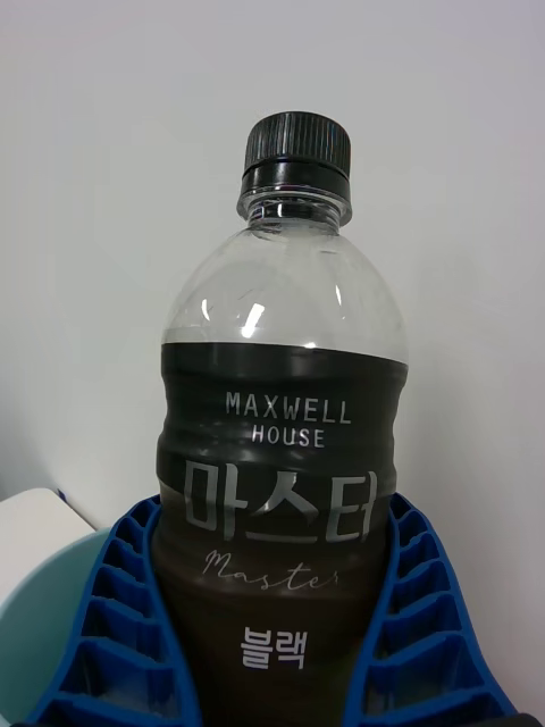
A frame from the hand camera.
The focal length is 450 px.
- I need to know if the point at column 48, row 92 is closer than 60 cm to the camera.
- yep
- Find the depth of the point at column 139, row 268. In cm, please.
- 44.0 cm
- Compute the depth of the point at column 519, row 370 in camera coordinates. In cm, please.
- 24.6 cm
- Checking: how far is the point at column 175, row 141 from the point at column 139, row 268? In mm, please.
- 131 mm
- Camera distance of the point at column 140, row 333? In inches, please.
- 18.6 in
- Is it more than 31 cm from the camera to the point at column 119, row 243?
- yep
